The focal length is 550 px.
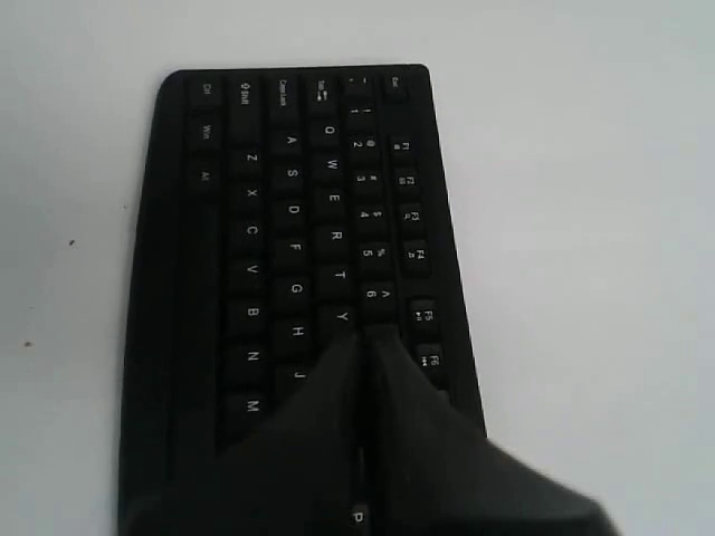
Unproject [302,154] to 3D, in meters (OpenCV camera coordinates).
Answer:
(-0.027, -0.044, 0.267)

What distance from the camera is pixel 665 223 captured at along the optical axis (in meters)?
0.294

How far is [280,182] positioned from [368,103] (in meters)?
0.063

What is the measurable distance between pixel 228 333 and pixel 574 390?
159 mm

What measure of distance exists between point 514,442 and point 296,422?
0.193 meters

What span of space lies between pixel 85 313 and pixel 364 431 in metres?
0.190

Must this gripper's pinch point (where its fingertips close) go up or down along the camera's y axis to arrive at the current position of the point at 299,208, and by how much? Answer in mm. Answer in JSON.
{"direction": "up", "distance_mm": 51}

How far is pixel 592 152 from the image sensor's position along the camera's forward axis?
305 millimetres

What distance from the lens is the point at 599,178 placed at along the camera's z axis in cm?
29.9

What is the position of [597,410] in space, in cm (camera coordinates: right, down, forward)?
(10.9, 7.5, 25.3)

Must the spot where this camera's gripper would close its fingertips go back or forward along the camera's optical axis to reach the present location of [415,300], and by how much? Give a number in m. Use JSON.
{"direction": "forward", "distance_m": 0.121}

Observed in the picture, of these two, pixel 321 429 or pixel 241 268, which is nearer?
pixel 321 429

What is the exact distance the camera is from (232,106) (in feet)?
0.898

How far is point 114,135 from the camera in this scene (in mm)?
286

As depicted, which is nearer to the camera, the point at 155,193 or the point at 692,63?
the point at 155,193

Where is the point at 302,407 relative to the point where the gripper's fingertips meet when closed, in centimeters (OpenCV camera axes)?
(-1.0, -1.0, -3.8)

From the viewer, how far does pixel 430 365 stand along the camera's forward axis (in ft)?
0.756

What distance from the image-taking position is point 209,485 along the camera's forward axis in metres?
0.058

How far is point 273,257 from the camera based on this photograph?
0.805ft

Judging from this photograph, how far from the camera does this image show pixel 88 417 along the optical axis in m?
0.233

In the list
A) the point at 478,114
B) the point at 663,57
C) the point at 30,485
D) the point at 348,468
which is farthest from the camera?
the point at 663,57

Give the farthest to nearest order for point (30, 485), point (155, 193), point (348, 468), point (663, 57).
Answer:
point (663, 57) → point (155, 193) → point (30, 485) → point (348, 468)

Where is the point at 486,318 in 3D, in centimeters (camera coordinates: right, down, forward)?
(6.2, 3.5, 26.3)

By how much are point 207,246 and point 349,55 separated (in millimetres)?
145

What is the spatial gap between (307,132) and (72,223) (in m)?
0.121

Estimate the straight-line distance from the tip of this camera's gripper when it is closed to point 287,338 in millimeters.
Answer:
115

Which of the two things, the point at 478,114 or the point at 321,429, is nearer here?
the point at 321,429
